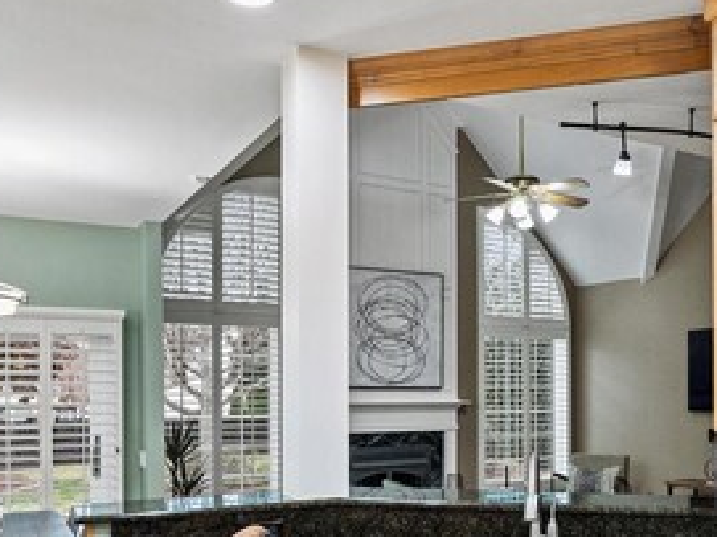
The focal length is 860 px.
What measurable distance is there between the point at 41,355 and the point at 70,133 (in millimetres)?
2109

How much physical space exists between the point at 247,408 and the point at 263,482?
596mm

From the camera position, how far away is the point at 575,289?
339 inches

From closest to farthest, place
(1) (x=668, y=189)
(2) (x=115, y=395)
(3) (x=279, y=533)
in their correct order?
(3) (x=279, y=533) → (2) (x=115, y=395) → (1) (x=668, y=189)

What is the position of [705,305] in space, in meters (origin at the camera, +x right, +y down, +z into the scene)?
(3.08, 0.34, 7.47)

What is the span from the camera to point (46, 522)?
476 centimetres

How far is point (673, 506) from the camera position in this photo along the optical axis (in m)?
2.63

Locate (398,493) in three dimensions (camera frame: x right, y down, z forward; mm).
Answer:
(152, 848, 3161)

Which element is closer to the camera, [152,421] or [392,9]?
[392,9]

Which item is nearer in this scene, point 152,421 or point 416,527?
point 416,527

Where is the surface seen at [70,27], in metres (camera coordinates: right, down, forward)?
(-0.95, -0.78, 3.11)

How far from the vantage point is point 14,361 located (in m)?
5.80

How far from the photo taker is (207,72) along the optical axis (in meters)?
3.50

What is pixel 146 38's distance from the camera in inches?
125

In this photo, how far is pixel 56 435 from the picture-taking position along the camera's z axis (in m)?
5.85

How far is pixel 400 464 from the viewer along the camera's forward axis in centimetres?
660

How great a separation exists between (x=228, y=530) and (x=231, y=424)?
12.5ft

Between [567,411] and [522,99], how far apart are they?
5554 millimetres

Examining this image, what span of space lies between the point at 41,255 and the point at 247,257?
4.92 ft

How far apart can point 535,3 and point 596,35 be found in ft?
1.01

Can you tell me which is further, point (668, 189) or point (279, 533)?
point (668, 189)

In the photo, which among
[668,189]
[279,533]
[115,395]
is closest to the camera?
[279,533]

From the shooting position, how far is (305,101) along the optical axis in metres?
3.25
